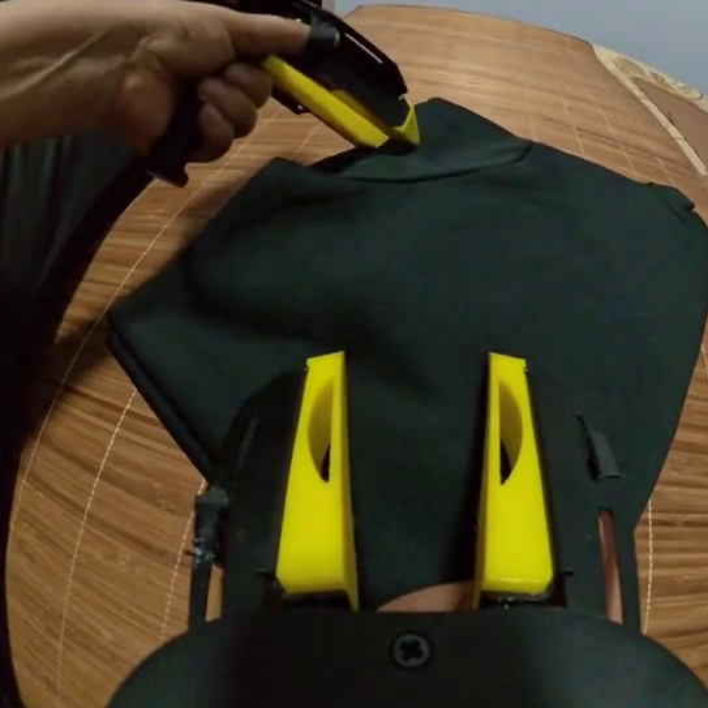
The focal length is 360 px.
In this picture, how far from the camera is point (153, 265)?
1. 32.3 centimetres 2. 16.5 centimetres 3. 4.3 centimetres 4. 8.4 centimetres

1. 32.3 centimetres

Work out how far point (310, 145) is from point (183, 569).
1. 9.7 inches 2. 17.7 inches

2. 17.7 inches

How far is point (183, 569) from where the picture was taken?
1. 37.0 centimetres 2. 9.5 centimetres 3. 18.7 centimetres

3. 18.7 centimetres

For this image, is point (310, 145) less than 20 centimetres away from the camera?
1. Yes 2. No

2. No

